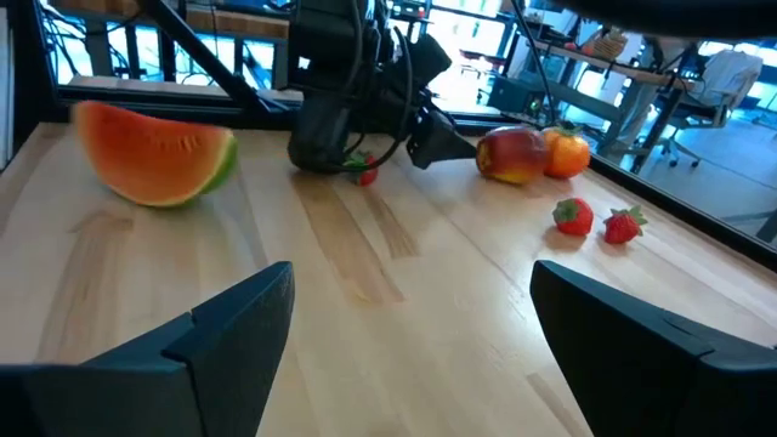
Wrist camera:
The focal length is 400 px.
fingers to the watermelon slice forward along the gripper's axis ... 20.2cm
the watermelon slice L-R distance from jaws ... left 18.3cm
